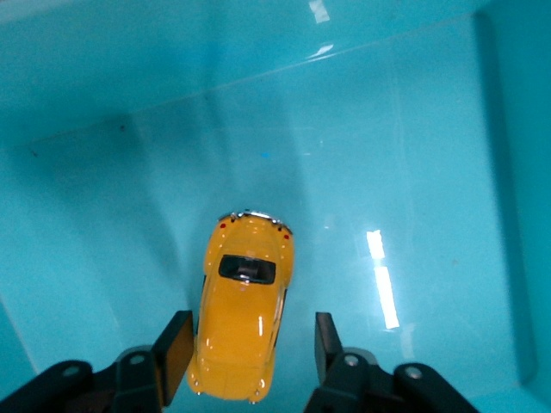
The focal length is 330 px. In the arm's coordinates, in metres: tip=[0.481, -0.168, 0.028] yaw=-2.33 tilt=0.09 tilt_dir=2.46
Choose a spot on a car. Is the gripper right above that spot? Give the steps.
Car: at (240, 305)
Going straight down, the gripper lands at: (255, 329)
Error right in the picture ≈ -0.006 m
Error up in the picture ≈ 0.018 m
Picture right, in the arm's axes = (cos(yaw), sin(yaw)) = (cos(-2.33), sin(-2.33)) = (-0.688, -0.725)
Picture up, in the arm's axes = (-sin(yaw), cos(yaw)) = (0.725, -0.688)
Move = error right × picture right + error up × picture up = -0.006 × (-0.688, -0.725) + 0.018 × (0.725, -0.688) = (0.017, -0.008) m
Goal = tip + move = (0.481, -0.168) + (0.017, -0.008) = (0.498, -0.176) m
Length of the move = √(0.017² + (-0.008)²) = 0.019 m
Lined up (within 0.02 m)? 0.019 < 0.02, so yes
